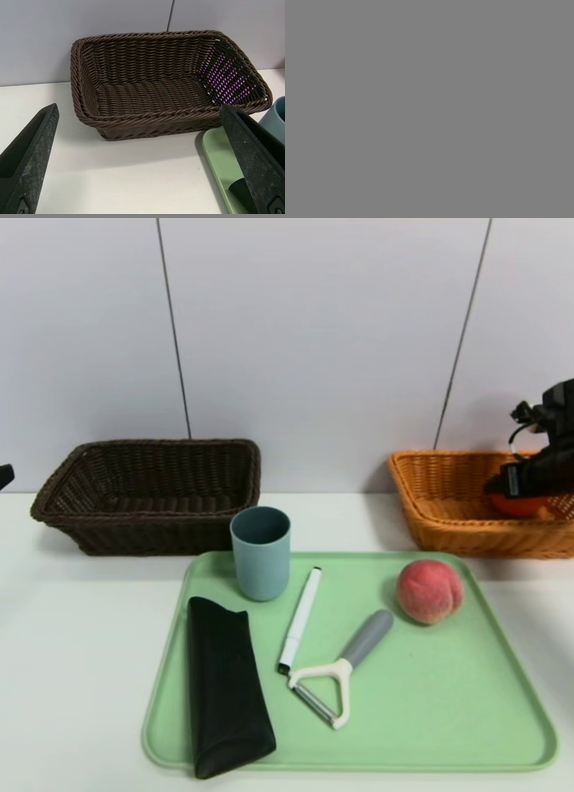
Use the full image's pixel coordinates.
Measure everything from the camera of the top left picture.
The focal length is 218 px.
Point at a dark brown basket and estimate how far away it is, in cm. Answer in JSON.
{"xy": [165, 121], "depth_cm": 28.8}
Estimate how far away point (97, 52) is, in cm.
40.6
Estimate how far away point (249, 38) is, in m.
0.448
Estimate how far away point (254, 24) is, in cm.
42.3
